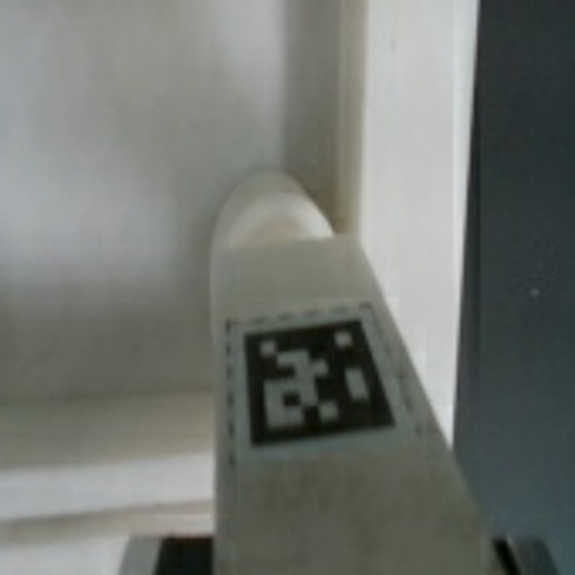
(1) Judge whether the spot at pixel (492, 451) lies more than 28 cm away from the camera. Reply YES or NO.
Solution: NO
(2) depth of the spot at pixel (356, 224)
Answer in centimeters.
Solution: about 13.2 cm
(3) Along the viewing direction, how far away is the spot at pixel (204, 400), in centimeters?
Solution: about 15.0 cm
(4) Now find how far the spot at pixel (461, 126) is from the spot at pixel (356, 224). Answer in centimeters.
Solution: about 2.8 cm
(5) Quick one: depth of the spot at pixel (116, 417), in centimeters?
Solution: about 14.3 cm
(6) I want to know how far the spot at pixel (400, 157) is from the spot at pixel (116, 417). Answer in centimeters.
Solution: about 8.3 cm
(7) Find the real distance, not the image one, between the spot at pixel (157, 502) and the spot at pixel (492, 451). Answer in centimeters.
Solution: about 10.9 cm
